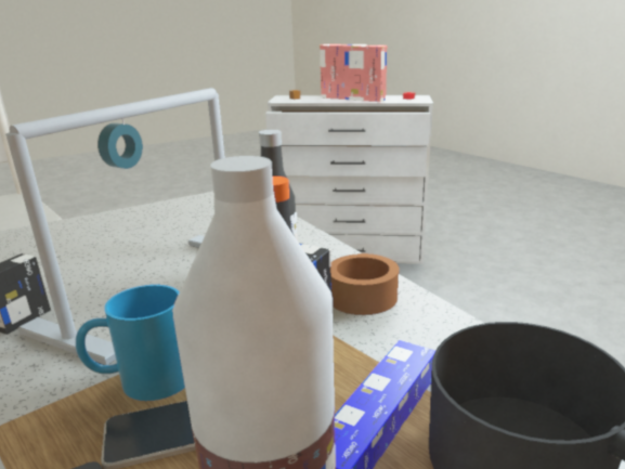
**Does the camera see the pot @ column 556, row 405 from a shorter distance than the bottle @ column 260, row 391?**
nope

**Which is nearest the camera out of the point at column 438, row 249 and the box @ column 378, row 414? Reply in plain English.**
I'd say the box @ column 378, row 414.

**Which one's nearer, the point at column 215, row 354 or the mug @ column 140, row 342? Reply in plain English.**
The point at column 215, row 354, by the look of it.

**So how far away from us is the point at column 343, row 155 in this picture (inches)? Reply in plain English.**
85.8 in.

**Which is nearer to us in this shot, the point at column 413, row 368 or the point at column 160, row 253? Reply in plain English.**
That would be the point at column 413, row 368.

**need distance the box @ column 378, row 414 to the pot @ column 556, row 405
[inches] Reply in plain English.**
About 7.6 in apart.

